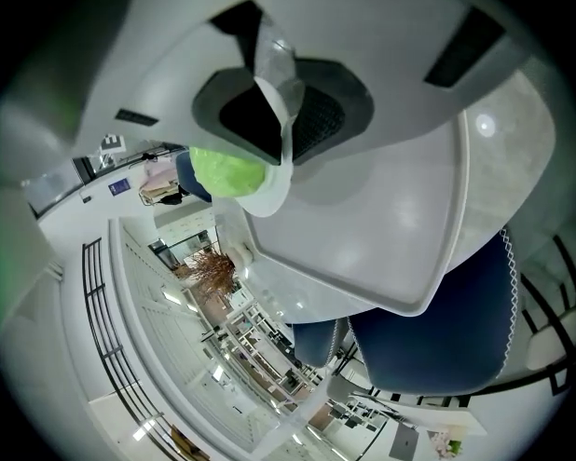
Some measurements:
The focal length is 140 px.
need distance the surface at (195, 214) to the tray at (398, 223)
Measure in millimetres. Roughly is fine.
4377 millimeters
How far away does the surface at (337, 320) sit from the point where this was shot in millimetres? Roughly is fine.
397 millimeters
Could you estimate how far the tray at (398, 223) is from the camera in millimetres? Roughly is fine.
132 millimeters
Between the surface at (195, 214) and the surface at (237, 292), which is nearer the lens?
the surface at (195, 214)
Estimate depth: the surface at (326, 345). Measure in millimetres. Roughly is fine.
400 millimeters
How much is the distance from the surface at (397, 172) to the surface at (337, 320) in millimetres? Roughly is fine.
453 millimeters
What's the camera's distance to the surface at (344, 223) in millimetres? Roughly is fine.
183 millimeters
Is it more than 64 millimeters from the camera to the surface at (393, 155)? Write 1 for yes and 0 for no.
1
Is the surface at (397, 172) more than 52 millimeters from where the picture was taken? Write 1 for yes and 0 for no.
1
